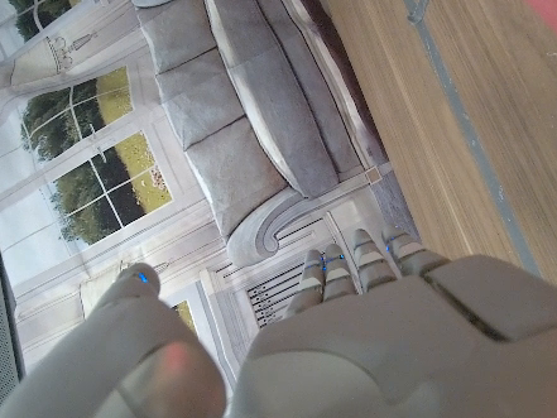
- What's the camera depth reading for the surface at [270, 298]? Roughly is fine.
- 56 centimeters
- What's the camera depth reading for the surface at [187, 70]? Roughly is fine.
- 67 centimeters
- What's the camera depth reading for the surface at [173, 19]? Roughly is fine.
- 73 centimeters
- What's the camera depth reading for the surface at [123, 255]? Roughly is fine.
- 66 centimeters
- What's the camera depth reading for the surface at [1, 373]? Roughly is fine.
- 120 centimeters
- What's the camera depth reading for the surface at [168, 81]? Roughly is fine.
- 67 centimeters
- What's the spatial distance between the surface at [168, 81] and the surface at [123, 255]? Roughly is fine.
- 38 centimeters
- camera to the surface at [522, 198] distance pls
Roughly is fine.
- 22 centimeters
